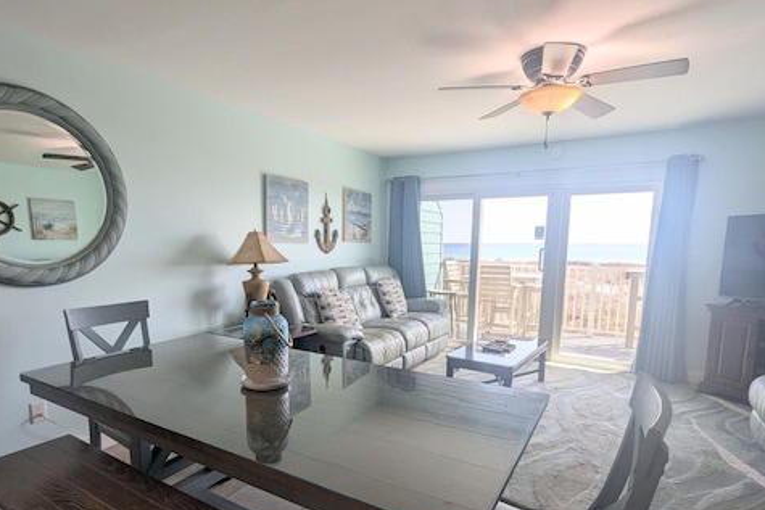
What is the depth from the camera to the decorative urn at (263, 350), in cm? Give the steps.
Edges: (265, 299), (269, 390)
Real size parallel to the image plane ≈ 32.6 cm
Apparent size = sqrt((269 - 265)^2 + (390 - 299)^2) = 91 px
Focal length ≈ 430 px
Depth = focal length * real size / apparent size = 430 * 32.6 / 91 = 154.0 cm
